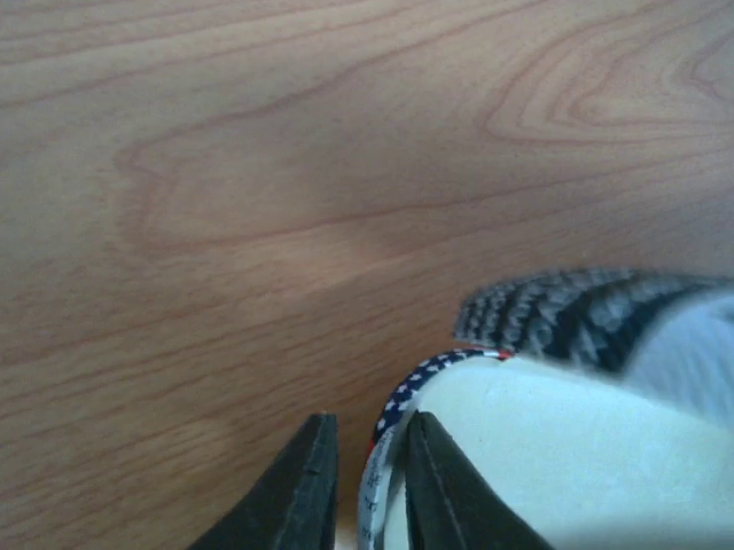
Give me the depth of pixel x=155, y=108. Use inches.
3.6
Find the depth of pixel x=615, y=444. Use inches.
4.4
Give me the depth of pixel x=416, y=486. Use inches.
2.8
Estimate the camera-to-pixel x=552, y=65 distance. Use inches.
5.3
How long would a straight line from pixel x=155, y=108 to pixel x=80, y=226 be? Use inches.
1.1
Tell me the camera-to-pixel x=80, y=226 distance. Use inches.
3.3
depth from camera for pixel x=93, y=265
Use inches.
3.3
